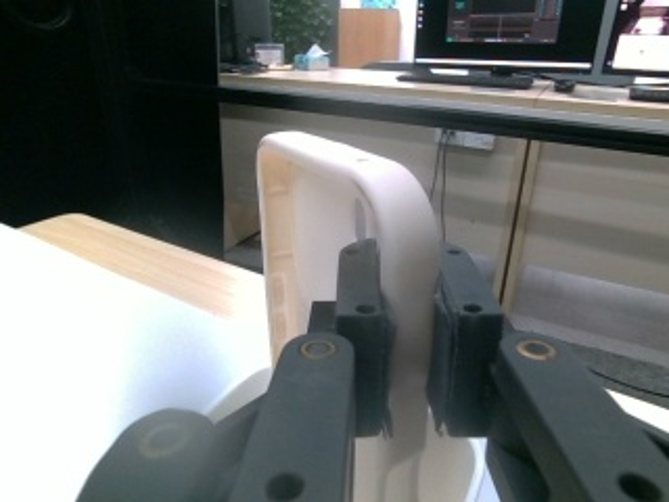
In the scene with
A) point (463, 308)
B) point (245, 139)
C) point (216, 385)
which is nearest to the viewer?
point (463, 308)

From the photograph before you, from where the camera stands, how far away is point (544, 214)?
4.230ft

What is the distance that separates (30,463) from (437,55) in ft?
5.50

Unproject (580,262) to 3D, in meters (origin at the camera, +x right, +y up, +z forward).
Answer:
(0.722, -0.034, 1.292)

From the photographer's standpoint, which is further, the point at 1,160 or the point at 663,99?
the point at 1,160

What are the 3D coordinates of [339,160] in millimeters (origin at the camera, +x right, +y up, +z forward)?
(1, 21, 107)

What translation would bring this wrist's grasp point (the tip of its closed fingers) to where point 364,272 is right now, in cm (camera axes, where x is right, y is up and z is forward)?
(-0.9, 0.2, -1.9)

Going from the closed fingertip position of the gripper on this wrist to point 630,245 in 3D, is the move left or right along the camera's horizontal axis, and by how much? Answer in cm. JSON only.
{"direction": "right", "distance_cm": 80.1}

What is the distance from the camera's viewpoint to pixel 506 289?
4.736 ft

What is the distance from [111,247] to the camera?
0.56 metres

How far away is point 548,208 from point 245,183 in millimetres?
1118

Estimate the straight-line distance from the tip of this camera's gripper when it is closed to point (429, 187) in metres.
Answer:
1.36

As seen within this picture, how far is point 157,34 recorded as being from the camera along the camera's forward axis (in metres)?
1.30

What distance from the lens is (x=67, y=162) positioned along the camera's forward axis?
147.7 cm

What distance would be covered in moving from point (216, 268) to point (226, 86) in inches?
35.01

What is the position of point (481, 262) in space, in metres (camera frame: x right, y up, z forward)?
(0.477, -0.037, 1.443)

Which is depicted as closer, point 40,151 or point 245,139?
point 40,151

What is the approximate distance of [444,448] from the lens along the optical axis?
9.5 cm

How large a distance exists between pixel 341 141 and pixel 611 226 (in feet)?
2.81

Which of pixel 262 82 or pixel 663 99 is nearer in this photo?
pixel 663 99

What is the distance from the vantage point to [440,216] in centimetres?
144.6

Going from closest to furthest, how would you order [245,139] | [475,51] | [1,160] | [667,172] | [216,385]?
[216,385]
[667,172]
[1,160]
[475,51]
[245,139]

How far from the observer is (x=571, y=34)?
1.35 m

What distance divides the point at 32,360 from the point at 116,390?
0.08 meters

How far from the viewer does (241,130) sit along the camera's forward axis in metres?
1.72

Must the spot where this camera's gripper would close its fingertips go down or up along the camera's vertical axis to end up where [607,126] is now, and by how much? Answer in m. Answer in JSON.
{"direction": "up", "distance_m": 0.236}

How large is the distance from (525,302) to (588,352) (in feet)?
0.83
